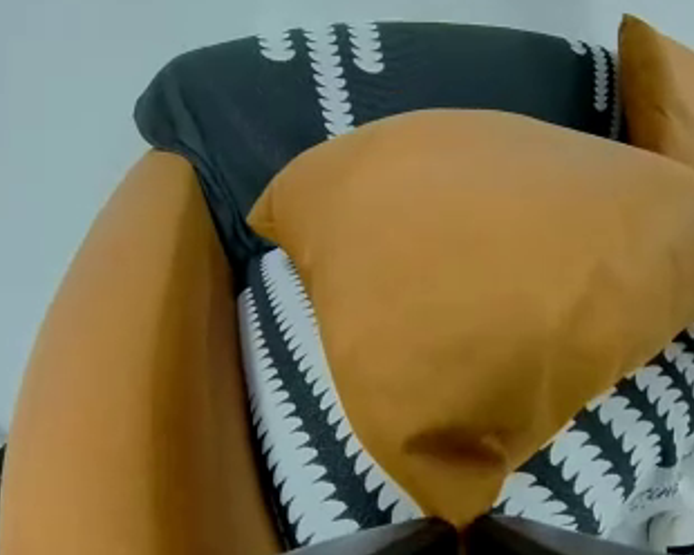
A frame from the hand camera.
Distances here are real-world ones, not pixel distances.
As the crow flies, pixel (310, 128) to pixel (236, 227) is 19.4 cm.
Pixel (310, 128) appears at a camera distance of 57.6 cm.
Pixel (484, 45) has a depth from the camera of 60.1 cm.
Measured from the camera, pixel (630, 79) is 55.9 cm away.
